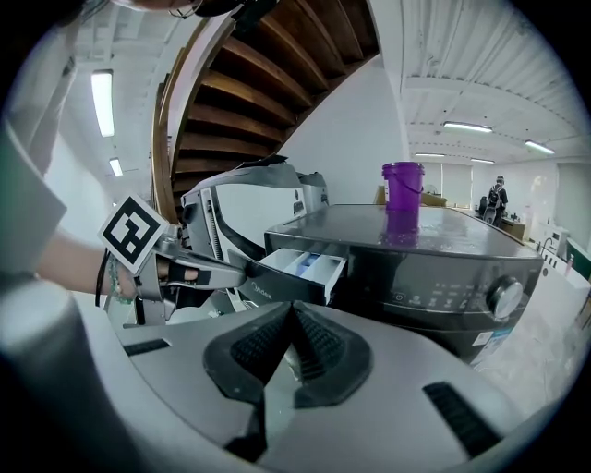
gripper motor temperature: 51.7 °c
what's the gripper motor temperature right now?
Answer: 51.7 °c
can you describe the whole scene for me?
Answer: a gripper is in front of a dark washing machine whose detergent drawer is pulled open, and a purple bucket sits on top of the machine. on the left, someone's arm is next to another gripper-like device with a black and white marker. behind it all is a bright white room with a curved wooden staircase and long ceiling lights.
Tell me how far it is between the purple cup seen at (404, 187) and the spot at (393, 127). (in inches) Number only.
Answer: 51.4
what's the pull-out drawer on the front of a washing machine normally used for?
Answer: it's normally used for adding detergent or fabric softener to the wash.
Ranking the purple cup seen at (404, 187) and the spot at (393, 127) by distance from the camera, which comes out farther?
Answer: spot at (393, 127)
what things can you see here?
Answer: there's a dark washing machine with its drawer open, a purple bucket, a curved wooden staircase, ceiling lights and some gripper hardware with a black and white square marker.
